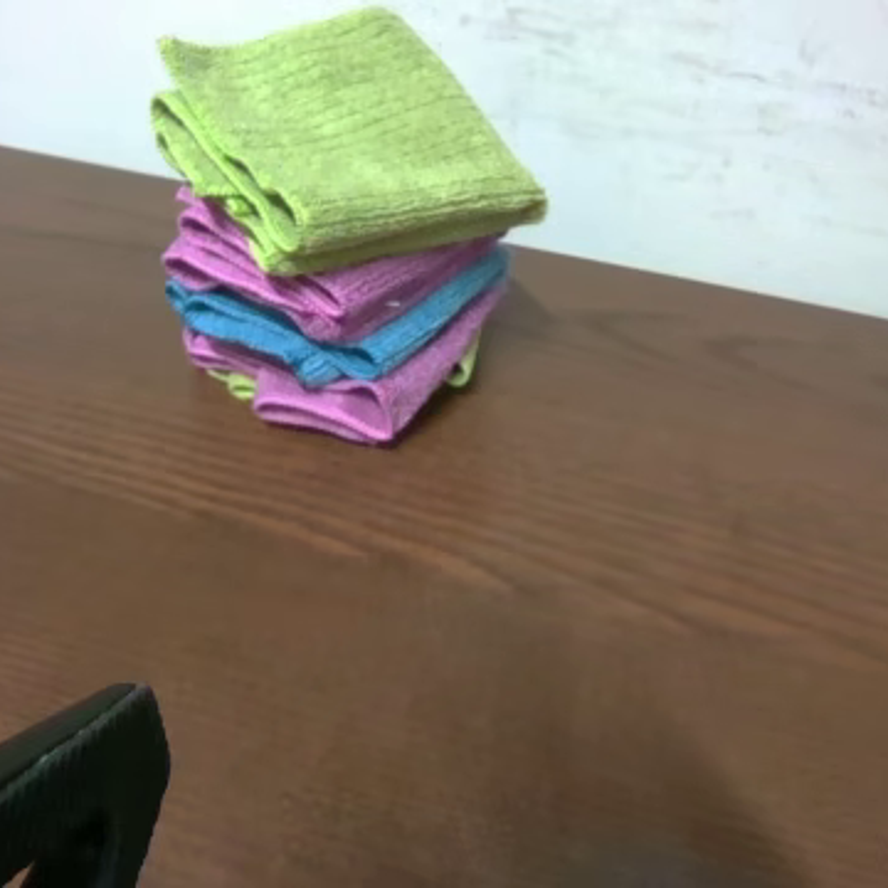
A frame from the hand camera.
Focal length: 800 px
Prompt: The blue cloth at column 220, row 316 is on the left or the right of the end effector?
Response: left

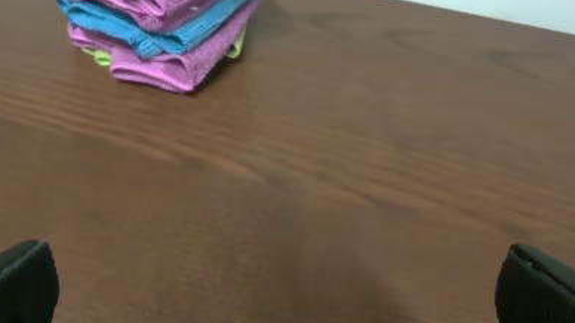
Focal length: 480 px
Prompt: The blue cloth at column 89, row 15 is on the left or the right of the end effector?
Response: left

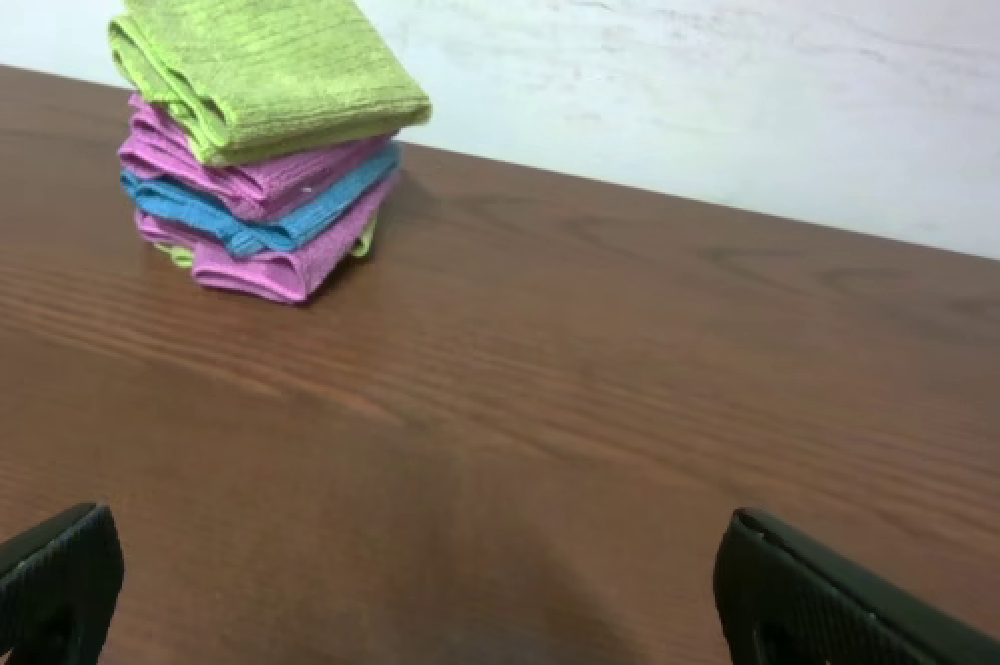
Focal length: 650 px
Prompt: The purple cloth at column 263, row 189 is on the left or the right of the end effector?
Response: left

